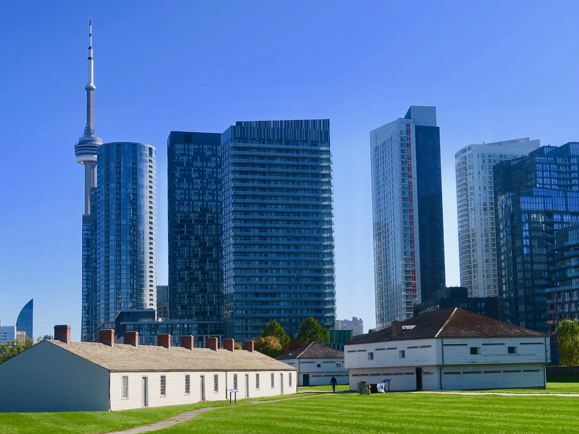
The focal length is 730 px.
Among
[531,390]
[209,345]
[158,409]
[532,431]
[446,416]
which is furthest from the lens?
[209,345]

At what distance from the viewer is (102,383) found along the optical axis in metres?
51.3

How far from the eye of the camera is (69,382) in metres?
52.7

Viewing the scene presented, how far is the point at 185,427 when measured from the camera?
3443cm

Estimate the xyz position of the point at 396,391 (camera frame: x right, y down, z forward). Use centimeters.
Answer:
(1085, 1762, 7319)

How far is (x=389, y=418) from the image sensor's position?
3410 cm

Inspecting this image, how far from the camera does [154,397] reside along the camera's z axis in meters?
56.0

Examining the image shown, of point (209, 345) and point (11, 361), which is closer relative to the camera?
point (11, 361)

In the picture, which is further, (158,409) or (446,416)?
(158,409)

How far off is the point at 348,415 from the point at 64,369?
25276 millimetres

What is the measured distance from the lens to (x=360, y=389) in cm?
6193

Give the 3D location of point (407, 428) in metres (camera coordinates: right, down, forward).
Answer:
(4.85, 8.68, 29.78)

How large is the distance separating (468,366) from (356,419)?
3841 cm

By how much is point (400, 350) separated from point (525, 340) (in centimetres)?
1230

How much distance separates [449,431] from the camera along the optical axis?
28.4 m

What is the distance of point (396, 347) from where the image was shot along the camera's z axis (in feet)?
242

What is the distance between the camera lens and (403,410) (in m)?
38.5

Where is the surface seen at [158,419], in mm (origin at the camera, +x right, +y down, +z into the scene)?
(-7417, 11468, 41106)

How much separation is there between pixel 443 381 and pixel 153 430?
41369 millimetres

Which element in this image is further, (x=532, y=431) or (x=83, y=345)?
(x=83, y=345)

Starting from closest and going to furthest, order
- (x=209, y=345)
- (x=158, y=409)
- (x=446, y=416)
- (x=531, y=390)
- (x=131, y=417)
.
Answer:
1. (x=446, y=416)
2. (x=131, y=417)
3. (x=158, y=409)
4. (x=531, y=390)
5. (x=209, y=345)

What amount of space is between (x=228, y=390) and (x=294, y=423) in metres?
27.1

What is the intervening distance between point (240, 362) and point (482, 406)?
1456 inches
